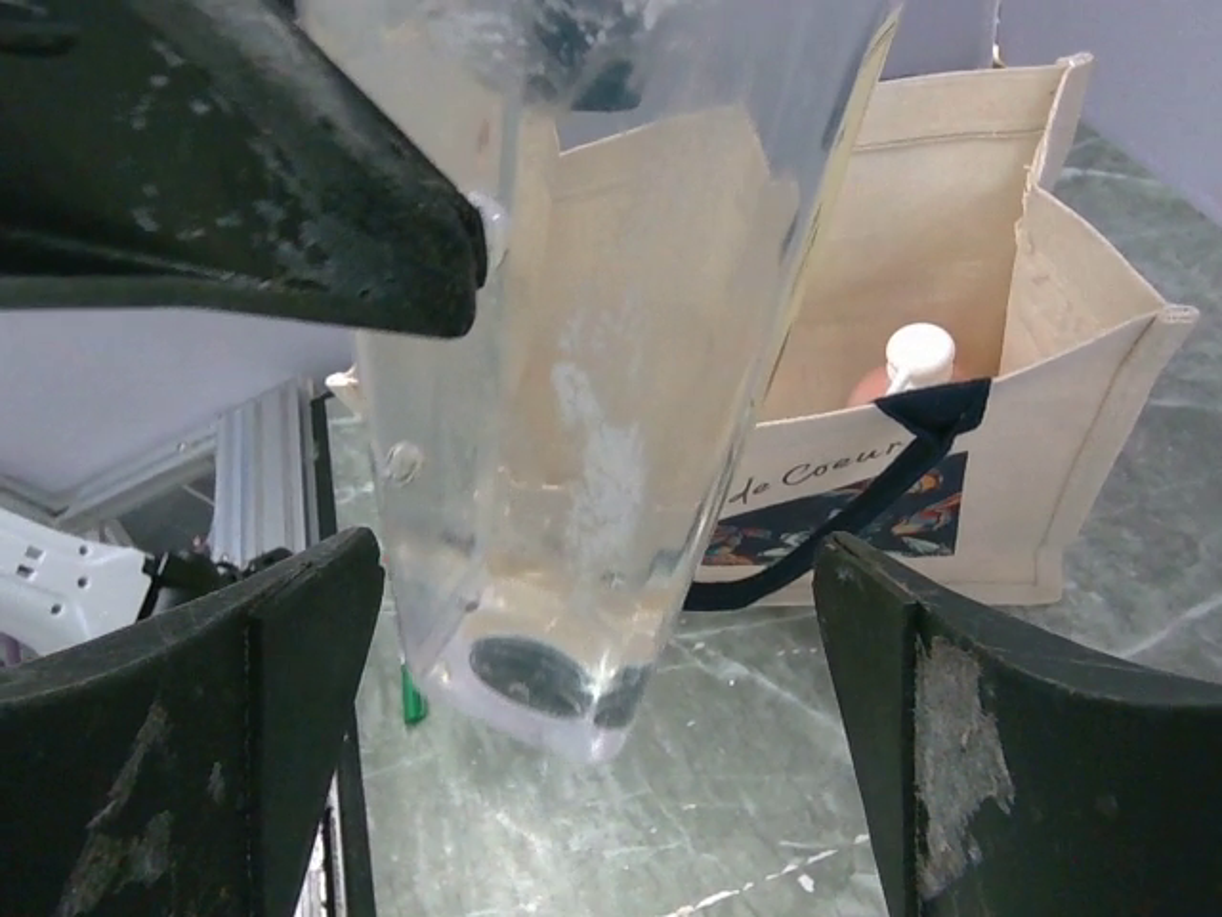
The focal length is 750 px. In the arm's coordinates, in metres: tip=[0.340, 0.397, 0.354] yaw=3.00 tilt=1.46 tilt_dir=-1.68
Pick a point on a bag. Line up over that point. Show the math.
Bag: at (948, 234)
Where the gripper would land: (795, 797)
Offset right in the image ≈ 0.120 m
Offset up in the image ≈ 0.226 m
Image right, in the arm's axes = (cos(yaw), sin(yaw)) = (cos(3.00), sin(3.00)) = (-0.990, 0.141)
Image up, in the arm's axes = (-sin(yaw), cos(yaw)) = (-0.141, -0.990)
Move = offset right × image right + offset up × image up = 0.120 × (-0.990, 0.141) + 0.226 × (-0.141, -0.990) = (-0.151, -0.207) m
New position = tip + move = (0.340, 0.397) + (-0.151, -0.207) = (0.189, 0.190) m
Distance to move = √((-0.151)² + (-0.207)²) = 0.256 m
Lined up to begin with (within 0.02 m)? 0.256 ≥ 0.02, so no
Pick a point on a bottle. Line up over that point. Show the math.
Bottle: at (919, 348)
Where the gripper would land: (795, 797)
Offset right in the image ≈ 0.095 m
Offset up in the image ≈ 0.167 m
Image right, in the arm's axes = (cos(yaw), sin(yaw)) = (cos(3.00), sin(3.00)) = (-0.990, 0.141)
Image up, in the arm's axes = (-sin(yaw), cos(yaw)) = (-0.141, -0.990)
Move = offset right × image right + offset up × image up = 0.095 × (-0.990, 0.141) + 0.167 × (-0.141, -0.990) = (-0.118, -0.152) m
New position = tip + move = (0.340, 0.397) + (-0.118, -0.152) = (0.222, 0.245) m
Distance to move = √((-0.118)² + (-0.152)²) = 0.192 m
Lined up to begin with (within 0.02 m)? 0.192 ≥ 0.02, so no
